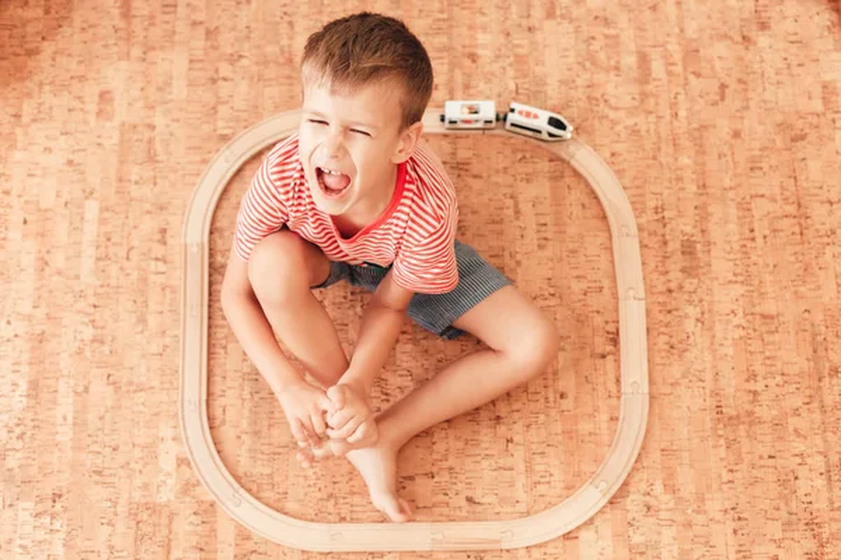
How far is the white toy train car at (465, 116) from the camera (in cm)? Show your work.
Edges: (442, 115), (496, 115)
Actual size ~ 7.3 cm
Size in pixels = 496 - 442 = 54 px
Focal length ~ 880 px
Distance = focal length * actual size / size in pixels = 880 * 7.3 / 54 = 119.0 cm
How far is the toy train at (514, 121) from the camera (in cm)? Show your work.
Edges: (439, 114), (573, 130)
Actual size ~ 18.0 cm
Size in pixels = sqrt((573 - 439)**2 + (130 - 114)**2) = 135 px
Distance = focal length * actual size / size in pixels = 880 * 18.0 / 135 = 117.3 cm
